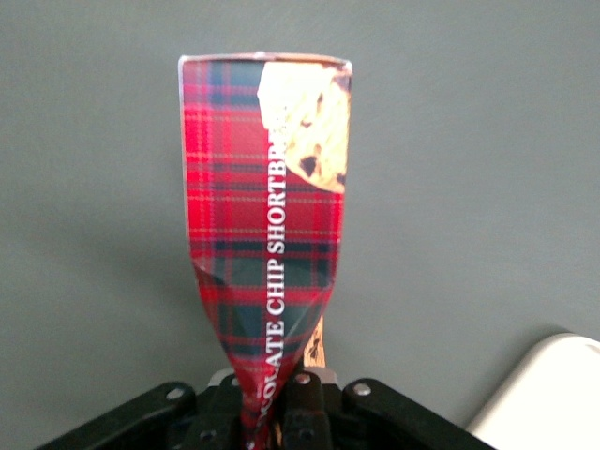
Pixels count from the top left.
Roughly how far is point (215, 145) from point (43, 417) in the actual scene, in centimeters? 25.1
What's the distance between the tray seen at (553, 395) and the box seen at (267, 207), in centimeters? 29.7
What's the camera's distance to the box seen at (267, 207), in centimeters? 9.3
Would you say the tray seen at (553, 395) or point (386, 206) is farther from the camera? tray seen at (553, 395)
